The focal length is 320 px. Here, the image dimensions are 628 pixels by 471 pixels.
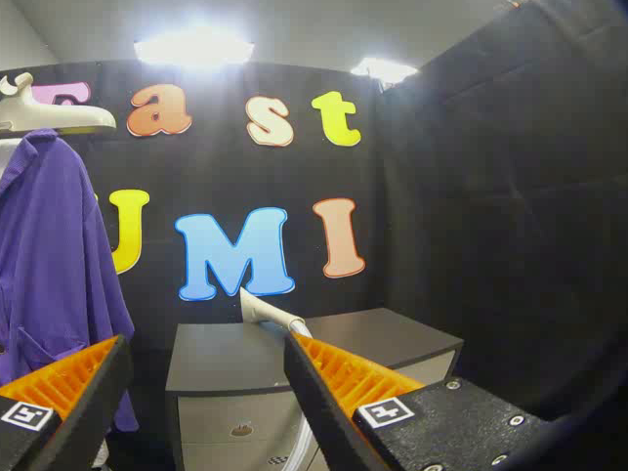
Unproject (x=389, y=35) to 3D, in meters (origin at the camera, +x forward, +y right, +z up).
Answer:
(2.335, 0.870, 1.966)

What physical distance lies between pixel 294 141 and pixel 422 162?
1.717ft

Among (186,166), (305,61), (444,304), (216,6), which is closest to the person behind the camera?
(186,166)

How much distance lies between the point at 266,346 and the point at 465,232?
827 mm

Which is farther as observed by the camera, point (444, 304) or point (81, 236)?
point (444, 304)

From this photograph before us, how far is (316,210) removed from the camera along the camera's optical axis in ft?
3.509

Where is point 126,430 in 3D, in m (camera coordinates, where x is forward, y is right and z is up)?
(0.392, -0.276, -0.412)

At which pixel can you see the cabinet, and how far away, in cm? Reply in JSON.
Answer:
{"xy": [235, 406], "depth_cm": 38.0}

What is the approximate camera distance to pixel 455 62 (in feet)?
3.330

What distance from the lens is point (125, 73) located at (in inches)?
34.54

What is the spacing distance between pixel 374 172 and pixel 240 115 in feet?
1.792

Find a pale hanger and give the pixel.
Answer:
(23, 115)

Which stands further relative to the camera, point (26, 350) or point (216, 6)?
point (216, 6)

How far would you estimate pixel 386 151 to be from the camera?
3.985 feet

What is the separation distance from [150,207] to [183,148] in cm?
25.4

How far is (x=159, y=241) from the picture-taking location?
0.879 m

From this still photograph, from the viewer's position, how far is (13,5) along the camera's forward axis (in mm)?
938

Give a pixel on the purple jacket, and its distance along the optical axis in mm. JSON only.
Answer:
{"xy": [20, 270], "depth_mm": 301}

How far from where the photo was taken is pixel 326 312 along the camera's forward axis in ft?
3.392

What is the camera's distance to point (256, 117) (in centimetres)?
105.3
